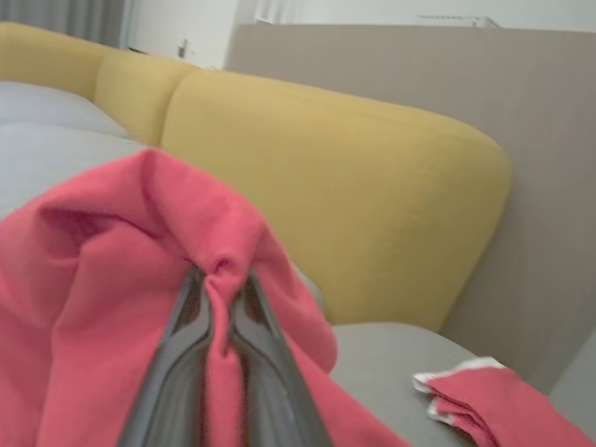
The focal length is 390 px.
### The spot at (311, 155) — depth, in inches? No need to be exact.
33 inches, roughly.

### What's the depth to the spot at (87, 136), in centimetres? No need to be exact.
Estimated at 114 centimetres.

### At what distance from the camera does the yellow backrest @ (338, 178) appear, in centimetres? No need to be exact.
79 centimetres from the camera.

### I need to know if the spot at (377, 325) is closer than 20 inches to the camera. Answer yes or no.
No

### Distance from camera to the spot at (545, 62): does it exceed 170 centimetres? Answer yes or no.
No

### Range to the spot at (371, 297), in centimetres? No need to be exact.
It's roughly 74 centimetres from the lens.

